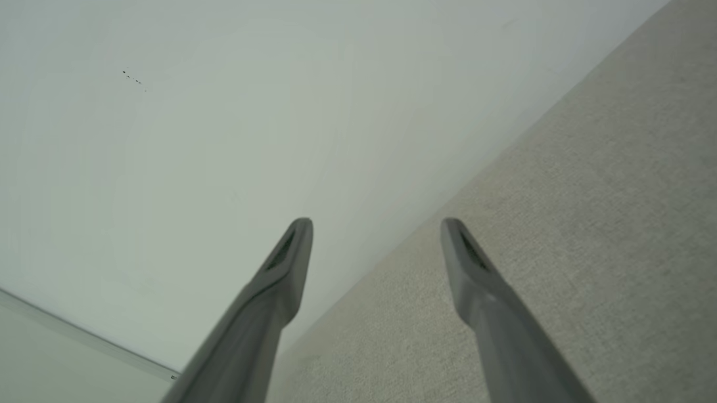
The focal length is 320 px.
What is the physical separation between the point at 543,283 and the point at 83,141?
81.8cm

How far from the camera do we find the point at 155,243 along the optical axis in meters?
0.74

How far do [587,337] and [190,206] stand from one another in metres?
0.71

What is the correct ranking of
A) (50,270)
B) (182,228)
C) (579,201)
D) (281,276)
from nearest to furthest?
(281,276) → (579,201) → (182,228) → (50,270)

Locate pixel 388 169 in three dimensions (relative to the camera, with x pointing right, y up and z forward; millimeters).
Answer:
(56, 62, 606)

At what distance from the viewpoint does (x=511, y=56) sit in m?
0.50

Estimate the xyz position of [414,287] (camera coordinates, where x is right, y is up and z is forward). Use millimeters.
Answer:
(64, -98, 360)

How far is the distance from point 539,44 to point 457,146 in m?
0.20

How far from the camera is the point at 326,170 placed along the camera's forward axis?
619 mm

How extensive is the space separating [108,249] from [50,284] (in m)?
0.25

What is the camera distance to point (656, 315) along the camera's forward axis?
0.510 ft

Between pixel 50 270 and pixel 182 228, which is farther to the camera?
pixel 50 270

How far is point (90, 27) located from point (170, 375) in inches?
35.89

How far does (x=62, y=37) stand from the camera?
55.4 centimetres

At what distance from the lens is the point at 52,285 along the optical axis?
0.83 meters

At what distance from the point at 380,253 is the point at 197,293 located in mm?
472

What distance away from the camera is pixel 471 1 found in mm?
478

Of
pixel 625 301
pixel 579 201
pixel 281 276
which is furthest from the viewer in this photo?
pixel 579 201

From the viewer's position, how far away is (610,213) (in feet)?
0.70

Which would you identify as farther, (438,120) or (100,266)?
(100,266)

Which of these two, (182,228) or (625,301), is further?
(182,228)

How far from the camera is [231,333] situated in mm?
69

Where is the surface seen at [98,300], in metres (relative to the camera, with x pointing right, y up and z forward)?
(-0.683, -0.260, 0.840)
